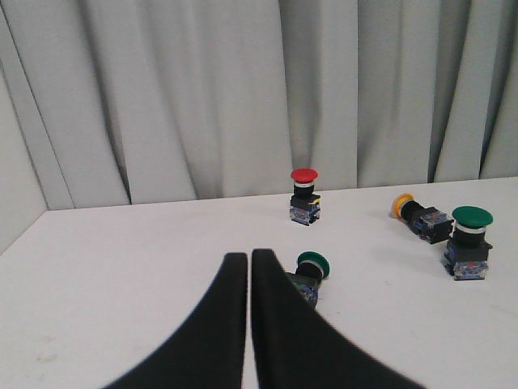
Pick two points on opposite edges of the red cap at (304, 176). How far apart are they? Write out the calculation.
Physical size: about 3.7 cm
Endpoints: (290, 176), (317, 176)
Size in the image = 317 - 290 = 27 px
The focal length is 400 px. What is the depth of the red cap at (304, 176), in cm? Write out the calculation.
Distance from the camera = focal length * physical size / size in the image = 400 * 3.7 / 27 = 54.8 cm
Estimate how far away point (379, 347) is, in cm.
35.8
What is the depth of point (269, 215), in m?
0.606
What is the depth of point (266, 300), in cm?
8.7
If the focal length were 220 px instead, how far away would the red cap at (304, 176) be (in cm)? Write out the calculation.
Distance from the camera = focal length * physical size / size in the image = 220 * 3.7 / 27 = 30.1 cm
